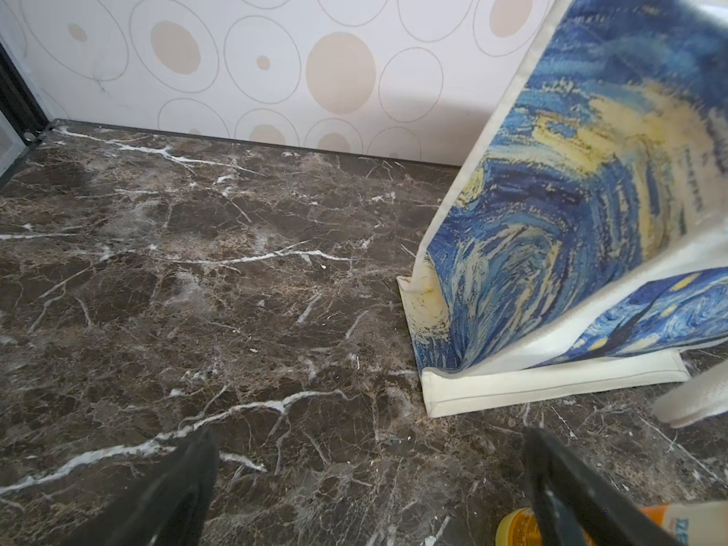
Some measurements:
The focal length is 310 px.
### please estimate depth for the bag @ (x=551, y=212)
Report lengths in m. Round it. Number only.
0.18

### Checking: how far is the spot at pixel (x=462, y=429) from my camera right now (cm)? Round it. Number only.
29

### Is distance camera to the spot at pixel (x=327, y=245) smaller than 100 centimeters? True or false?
True.

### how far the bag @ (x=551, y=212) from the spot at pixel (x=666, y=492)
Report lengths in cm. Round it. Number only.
32

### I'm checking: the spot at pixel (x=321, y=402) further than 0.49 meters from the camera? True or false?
False.

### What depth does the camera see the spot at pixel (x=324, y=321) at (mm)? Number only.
331

